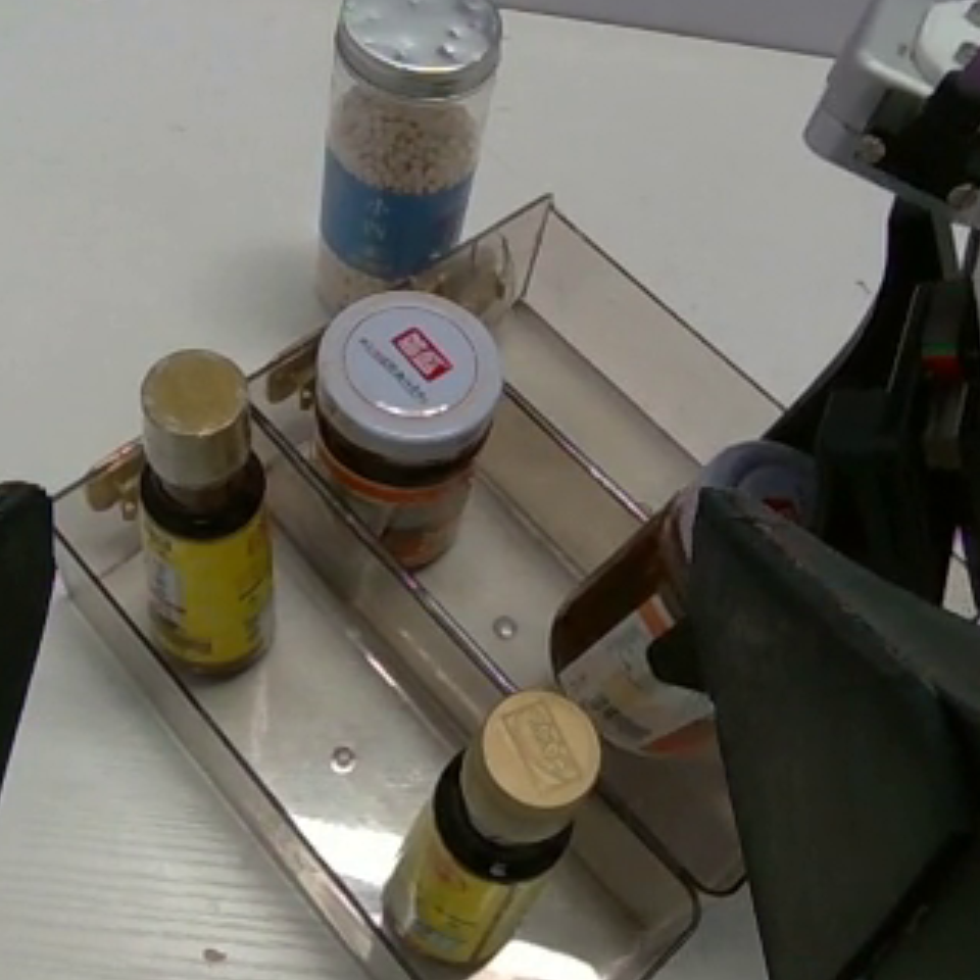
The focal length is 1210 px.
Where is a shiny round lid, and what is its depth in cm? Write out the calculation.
Position in the image: (414, 29)
Endpoints: (338, 32), (500, 32)
Apparent size = 500 - 338 = 162 px
Physical size ≈ 5.7 cm
Depth = focal length × physical size / apparent size = 1210 × 5.7 / 162 = 42.6 cm
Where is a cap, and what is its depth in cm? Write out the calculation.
Position in the image: (197, 390)
Endpoints: (196, 350), (196, 488)
Apparent size = 488 - 350 = 138 px
Physical size ≈ 3.7 cm
Depth = focal length × physical size / apparent size = 1210 × 3.7 / 138 = 32.4 cm
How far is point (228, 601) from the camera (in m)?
0.380
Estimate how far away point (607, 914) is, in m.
0.394
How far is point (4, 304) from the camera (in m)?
0.512
